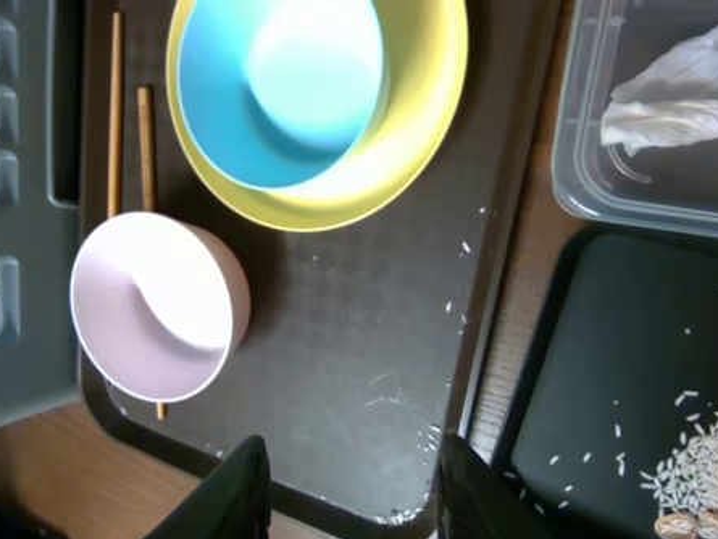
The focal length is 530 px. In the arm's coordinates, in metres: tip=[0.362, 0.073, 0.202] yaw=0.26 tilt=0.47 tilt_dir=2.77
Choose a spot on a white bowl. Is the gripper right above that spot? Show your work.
White bowl: at (160, 299)
Where the gripper would land: (494, 297)
Gap right in the image ≈ -0.227 m
Gap up in the image ≈ -0.018 m
Image right, in the arm's axes = (cos(yaw), sin(yaw)) = (cos(0.26), sin(0.26)) = (0.966, 0.257)
Image up, in the arm's axes = (-sin(yaw), cos(yaw)) = (-0.257, 0.966)
Move = gap right × image right + gap up × image up = -0.227 × (0.966, 0.257) + (-0.018) × (-0.257, 0.966) = (-0.215, -0.076) m
Target = tip + move = (0.362, 0.073) + (-0.215, -0.076) = (0.147, -0.003) m
Length of the move = √((-0.215)² + (-0.076)²) = 0.228 m
Lined up (within 0.02 m)? 0.228 ≥ 0.02, so no
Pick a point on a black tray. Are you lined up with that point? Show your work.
Black tray: at (346, 381)
Where the gripper would land: (494, 297)
Gap right in the image ≈ -0.089 m
Gap up in the image ≈ -0.062 m
Image right, in the arm's axes = (cos(yaw), sin(yaw)) = (cos(0.26), sin(0.26)) = (0.966, 0.257)
Image up, in the arm's axes = (-sin(yaw), cos(yaw)) = (-0.257, 0.966)
Move = gap right × image right + gap up × image up = -0.089 × (0.966, 0.257) + (-0.062) × (-0.257, 0.966) = (-0.070, -0.083) m
Target = tip + move = (0.362, 0.073) + (-0.070, -0.083) = (0.292, -0.010) m
Length of the move = √((-0.070)² + (-0.083)²) = 0.109 m
Lined up (within 0.02 m)? 0.109 ≥ 0.02, so no
